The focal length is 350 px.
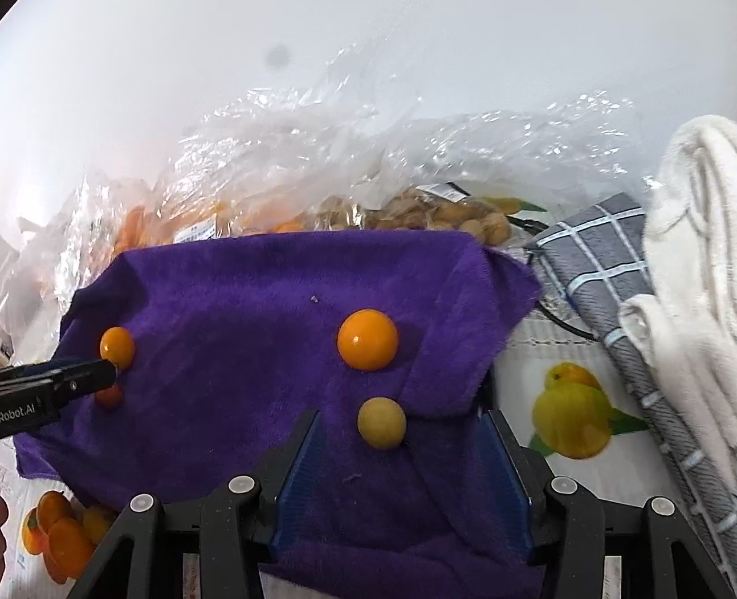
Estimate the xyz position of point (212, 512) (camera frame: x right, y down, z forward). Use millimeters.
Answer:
(-36, 46, 62)

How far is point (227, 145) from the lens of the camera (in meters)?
0.28

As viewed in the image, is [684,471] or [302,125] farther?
[302,125]

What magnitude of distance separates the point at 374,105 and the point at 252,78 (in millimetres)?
131

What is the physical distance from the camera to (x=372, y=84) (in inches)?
9.10

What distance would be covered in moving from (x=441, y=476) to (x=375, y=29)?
31.7 centimetres

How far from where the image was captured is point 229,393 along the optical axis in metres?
0.20

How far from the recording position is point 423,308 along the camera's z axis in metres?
0.23

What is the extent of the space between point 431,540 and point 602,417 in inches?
4.71

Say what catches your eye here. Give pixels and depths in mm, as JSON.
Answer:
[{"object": "grey checked cloth", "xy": [594, 281], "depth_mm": 187}, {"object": "yellow-green fruit", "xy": [381, 423], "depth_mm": 154}, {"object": "round orange fruit", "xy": [367, 338], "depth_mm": 186}, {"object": "fruit-printed tablecloth", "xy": [573, 418], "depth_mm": 163}, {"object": "red fruit", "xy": [110, 397], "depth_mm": 192}]

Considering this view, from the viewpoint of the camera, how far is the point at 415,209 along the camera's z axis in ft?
0.86

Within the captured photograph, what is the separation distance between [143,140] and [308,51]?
232mm

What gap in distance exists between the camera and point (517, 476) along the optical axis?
7.3 cm

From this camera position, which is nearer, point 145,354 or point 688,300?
point 688,300

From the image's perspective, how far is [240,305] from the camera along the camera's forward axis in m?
0.26

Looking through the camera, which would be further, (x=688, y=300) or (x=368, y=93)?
(x=368, y=93)

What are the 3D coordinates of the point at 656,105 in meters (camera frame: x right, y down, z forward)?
(0.258, -0.192, 0.205)

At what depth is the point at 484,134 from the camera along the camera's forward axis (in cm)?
20.1
